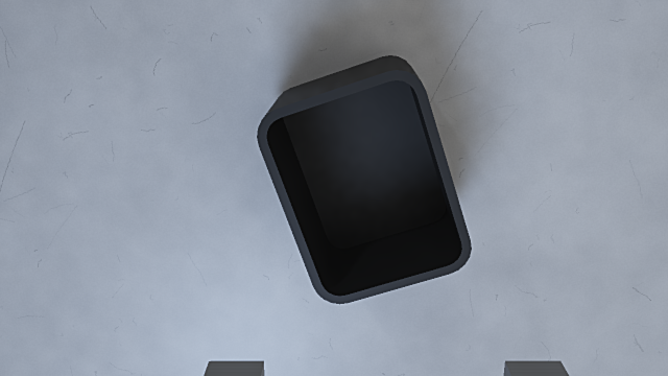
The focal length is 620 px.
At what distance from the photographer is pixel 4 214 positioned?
0.377m

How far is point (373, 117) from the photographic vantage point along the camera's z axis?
13.63 inches

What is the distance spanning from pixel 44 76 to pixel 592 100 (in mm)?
306

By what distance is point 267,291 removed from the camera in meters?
0.386

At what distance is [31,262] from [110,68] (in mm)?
136

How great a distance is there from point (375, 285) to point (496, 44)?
145mm

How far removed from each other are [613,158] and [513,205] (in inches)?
2.40

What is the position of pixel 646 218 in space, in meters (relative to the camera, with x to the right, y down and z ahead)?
(0.182, 0.018, 0.361)

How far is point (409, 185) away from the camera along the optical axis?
35.8 cm

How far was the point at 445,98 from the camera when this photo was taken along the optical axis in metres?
0.345

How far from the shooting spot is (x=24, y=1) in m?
0.337

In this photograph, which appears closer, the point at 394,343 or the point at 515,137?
the point at 515,137

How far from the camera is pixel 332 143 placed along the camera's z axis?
352mm

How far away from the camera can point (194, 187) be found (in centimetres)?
36.7

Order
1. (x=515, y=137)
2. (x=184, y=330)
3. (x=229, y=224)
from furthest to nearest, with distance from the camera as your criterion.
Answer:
(x=184, y=330) → (x=229, y=224) → (x=515, y=137)

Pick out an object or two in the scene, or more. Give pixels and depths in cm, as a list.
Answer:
- bin (364,181): 35.8 cm

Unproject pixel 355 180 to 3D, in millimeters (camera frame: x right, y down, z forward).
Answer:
(12, -5, 358)
